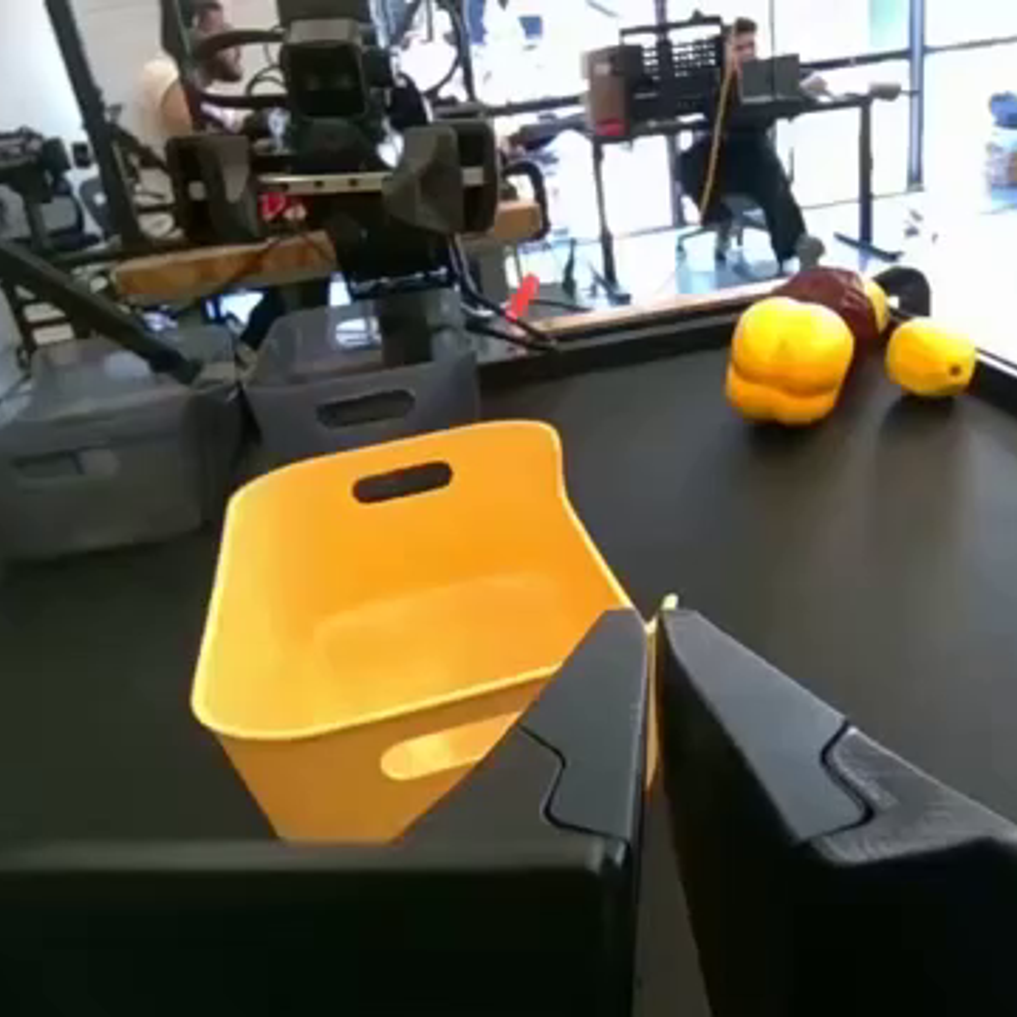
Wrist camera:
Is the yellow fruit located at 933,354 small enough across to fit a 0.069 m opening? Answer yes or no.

Yes.

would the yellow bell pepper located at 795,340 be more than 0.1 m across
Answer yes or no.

No.

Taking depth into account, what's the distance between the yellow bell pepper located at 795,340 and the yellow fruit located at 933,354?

Approx. 0.094 m.

